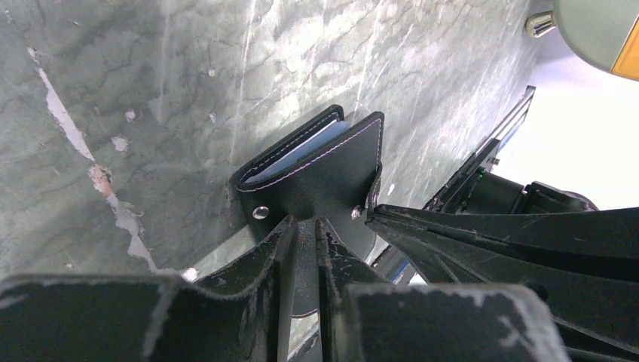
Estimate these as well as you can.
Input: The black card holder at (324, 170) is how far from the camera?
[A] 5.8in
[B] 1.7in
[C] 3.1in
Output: [A] 5.8in
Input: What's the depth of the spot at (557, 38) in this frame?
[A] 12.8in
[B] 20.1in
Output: [B] 20.1in
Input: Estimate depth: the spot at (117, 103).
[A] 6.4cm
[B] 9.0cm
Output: [B] 9.0cm
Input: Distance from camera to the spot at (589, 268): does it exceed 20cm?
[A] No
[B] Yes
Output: [A] No
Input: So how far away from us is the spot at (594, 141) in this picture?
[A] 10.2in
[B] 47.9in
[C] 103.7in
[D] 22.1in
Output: [D] 22.1in
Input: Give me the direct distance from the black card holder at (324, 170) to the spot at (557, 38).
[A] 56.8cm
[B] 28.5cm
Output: [A] 56.8cm
